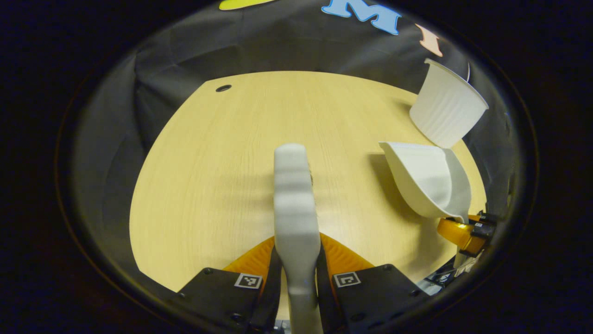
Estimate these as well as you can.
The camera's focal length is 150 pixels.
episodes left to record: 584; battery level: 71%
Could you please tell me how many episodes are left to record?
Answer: 584 episodes
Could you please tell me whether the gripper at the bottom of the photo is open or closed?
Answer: Closed around a white object
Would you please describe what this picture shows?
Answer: A gripper holds a long white object over a light wooden table, with a white scoop-like dustpan and a white ribbed bin on the right and colourful letters on a dark backdrop behind.
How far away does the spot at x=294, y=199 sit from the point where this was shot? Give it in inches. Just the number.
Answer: 4.8
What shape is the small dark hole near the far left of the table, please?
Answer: Round, or oval as seen here
